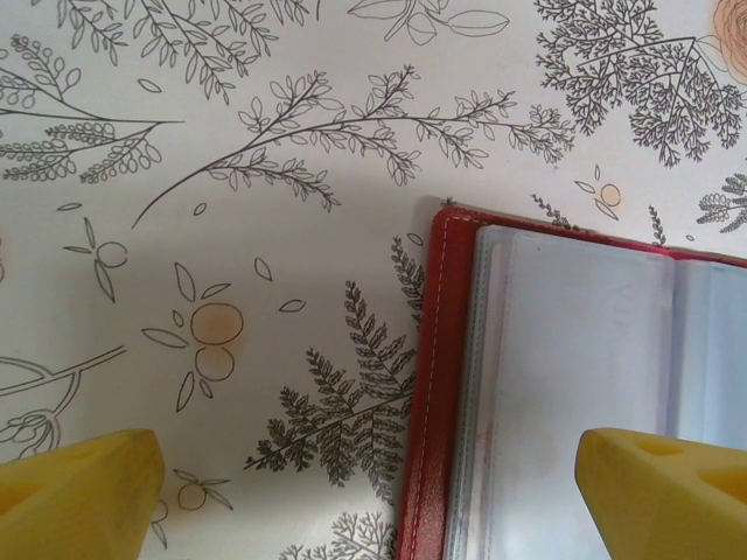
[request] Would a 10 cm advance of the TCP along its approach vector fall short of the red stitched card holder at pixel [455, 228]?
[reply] no
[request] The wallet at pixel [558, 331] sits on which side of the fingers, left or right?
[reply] right
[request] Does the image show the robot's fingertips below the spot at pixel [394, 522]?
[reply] no
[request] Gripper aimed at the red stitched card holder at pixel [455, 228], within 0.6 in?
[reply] no
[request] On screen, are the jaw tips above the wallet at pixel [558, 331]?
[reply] no
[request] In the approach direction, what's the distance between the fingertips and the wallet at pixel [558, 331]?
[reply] approx. 1.9 in
